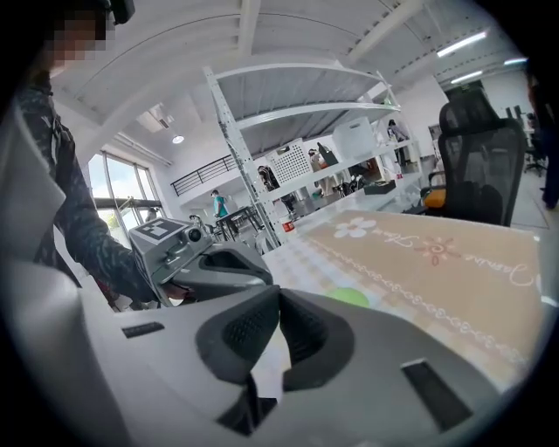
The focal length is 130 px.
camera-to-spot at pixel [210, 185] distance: 6.12 meters
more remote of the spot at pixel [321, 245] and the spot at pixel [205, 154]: the spot at pixel [205, 154]
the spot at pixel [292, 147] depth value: 0.68 meters
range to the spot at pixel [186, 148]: 5.17 meters
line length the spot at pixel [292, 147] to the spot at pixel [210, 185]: 6.66 meters
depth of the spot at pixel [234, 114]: 0.98 meters
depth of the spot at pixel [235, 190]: 6.62 meters
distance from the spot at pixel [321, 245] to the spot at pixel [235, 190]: 6.84 meters
